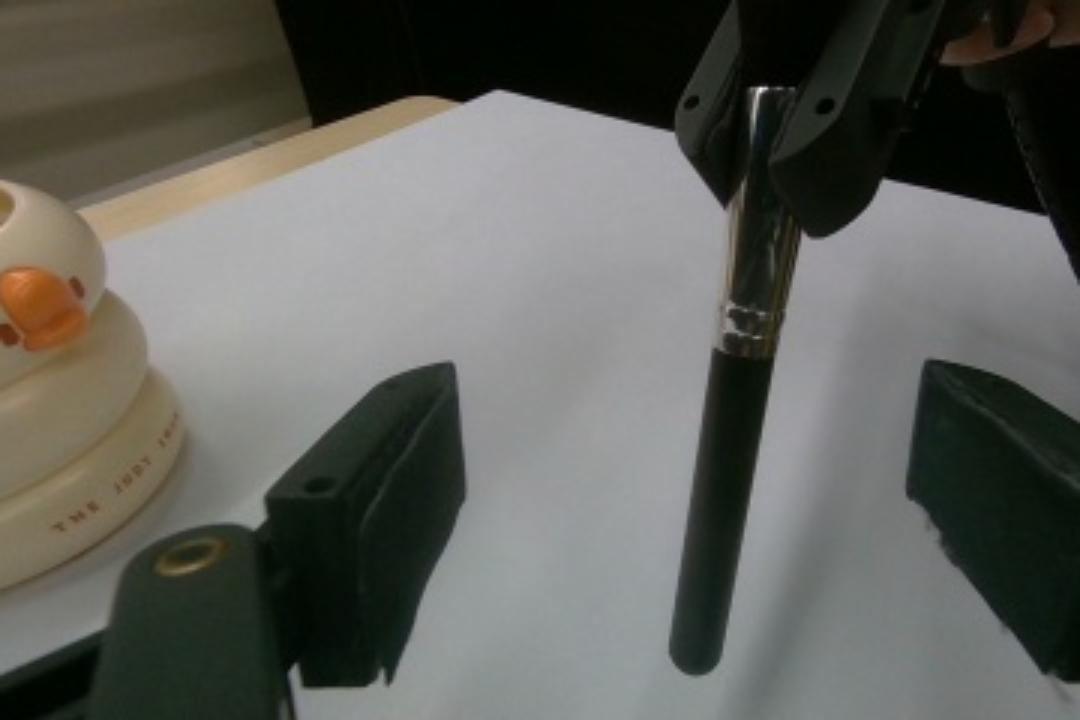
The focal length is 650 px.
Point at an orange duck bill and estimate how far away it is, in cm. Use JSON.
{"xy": [37, 301], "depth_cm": 16.9}
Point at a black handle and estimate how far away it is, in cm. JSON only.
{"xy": [724, 496], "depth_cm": 12.5}
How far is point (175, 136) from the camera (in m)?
1.429
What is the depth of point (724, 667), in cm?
19.1
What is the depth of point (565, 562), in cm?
21.6
